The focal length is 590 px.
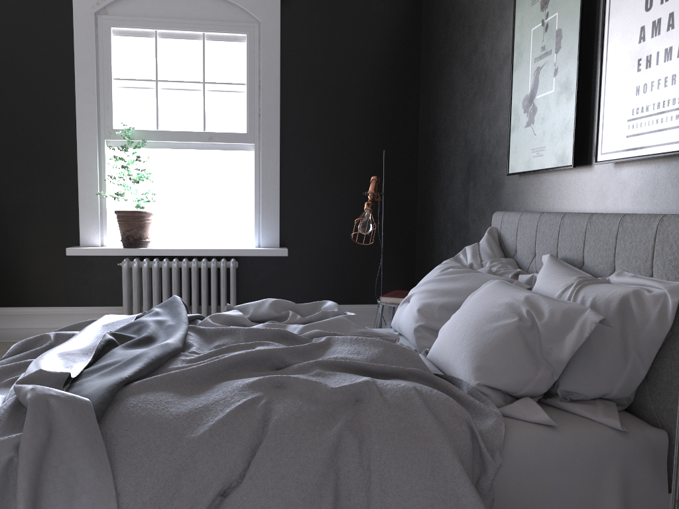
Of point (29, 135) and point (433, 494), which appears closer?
point (433, 494)

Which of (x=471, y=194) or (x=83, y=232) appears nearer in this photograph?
(x=471, y=194)

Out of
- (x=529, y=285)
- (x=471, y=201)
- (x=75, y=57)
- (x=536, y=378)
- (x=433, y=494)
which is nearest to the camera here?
(x=433, y=494)

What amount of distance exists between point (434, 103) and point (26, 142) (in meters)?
3.78

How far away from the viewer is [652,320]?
6.64 ft

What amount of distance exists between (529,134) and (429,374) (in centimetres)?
181

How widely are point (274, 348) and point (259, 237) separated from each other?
3.44 metres

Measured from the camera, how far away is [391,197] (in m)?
5.92

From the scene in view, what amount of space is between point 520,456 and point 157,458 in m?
1.14

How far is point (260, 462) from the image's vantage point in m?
1.75

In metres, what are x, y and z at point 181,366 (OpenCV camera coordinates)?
(-0.61, 0.39, 2.27)

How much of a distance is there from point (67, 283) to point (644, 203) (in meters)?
5.01

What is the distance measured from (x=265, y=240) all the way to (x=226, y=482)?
406cm

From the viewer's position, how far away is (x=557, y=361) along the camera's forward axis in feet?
6.83

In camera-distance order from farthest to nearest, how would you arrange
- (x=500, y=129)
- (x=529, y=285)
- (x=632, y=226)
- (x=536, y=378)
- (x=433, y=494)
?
(x=500, y=129)
(x=529, y=285)
(x=632, y=226)
(x=536, y=378)
(x=433, y=494)

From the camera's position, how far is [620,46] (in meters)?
2.50

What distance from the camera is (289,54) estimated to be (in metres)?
5.66

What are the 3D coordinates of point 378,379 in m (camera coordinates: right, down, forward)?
(0.14, 0.41, 2.14)

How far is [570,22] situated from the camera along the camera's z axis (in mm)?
2910

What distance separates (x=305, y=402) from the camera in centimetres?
194

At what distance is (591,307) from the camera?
7.14 feet

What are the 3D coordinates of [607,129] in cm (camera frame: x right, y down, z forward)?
(118, -61, 260)
